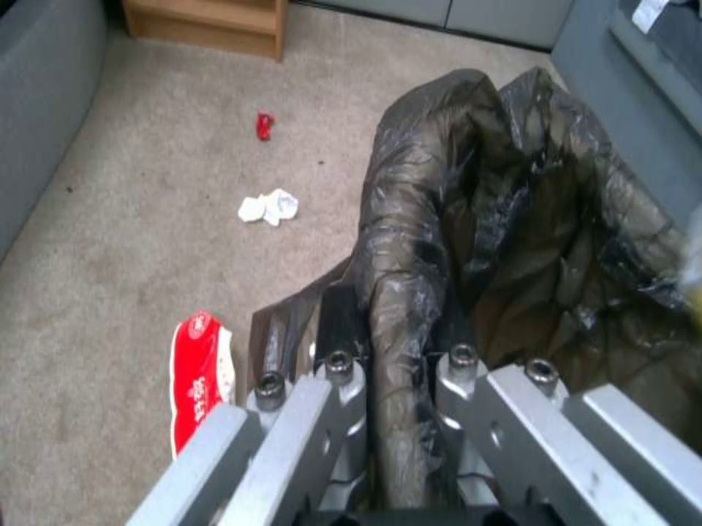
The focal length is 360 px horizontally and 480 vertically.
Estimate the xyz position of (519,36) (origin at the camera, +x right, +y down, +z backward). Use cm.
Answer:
(57.5, -59.1, -121.2)

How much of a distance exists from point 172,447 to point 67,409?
0.15m

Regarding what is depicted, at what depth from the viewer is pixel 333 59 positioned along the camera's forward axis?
103.9cm

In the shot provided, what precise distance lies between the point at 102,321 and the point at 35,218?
0.22 metres

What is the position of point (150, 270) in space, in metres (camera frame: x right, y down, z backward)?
(-0.341, 0.004, -0.607)

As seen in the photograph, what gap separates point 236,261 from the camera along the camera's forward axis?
646mm

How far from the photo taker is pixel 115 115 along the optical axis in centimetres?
78.3

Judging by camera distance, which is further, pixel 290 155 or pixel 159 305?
pixel 290 155

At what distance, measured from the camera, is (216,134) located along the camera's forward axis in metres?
0.80

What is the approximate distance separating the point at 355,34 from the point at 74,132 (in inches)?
30.99

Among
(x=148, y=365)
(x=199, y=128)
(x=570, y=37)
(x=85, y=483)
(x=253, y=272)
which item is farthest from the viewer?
(x=570, y=37)

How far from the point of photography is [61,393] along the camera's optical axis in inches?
19.39

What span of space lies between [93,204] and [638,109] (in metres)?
1.25

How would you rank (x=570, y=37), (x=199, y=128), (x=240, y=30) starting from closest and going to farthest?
(x=199, y=128) → (x=240, y=30) → (x=570, y=37)

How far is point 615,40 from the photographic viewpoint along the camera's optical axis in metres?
0.98

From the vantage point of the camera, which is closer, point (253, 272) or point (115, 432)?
point (115, 432)

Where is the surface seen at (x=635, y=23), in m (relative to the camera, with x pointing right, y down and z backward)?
(0.728, -0.469, -0.908)

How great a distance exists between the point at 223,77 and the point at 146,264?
1.540 feet

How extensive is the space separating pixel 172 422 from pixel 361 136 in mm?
622

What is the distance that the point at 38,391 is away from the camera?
489mm

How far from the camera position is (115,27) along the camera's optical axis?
950mm

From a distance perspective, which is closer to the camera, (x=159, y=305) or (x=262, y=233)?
(x=159, y=305)

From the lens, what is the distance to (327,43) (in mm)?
1077
